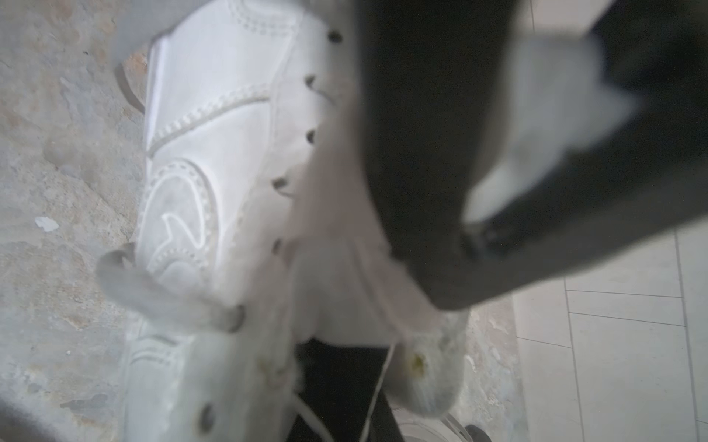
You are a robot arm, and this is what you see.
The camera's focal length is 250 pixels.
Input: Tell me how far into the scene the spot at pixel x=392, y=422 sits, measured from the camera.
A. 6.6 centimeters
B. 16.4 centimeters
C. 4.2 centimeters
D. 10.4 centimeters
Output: A. 6.6 centimeters
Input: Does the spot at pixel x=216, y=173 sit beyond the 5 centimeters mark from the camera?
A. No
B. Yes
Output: B. Yes
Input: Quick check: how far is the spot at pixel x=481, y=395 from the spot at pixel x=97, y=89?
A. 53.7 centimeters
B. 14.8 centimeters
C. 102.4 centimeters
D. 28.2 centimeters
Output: A. 53.7 centimeters
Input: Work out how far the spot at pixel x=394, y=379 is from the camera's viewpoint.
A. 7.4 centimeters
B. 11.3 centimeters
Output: A. 7.4 centimeters
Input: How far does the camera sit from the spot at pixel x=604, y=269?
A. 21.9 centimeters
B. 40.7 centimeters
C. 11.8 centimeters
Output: B. 40.7 centimeters
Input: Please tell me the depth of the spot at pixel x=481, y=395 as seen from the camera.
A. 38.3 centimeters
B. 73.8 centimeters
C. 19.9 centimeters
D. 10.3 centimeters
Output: A. 38.3 centimeters
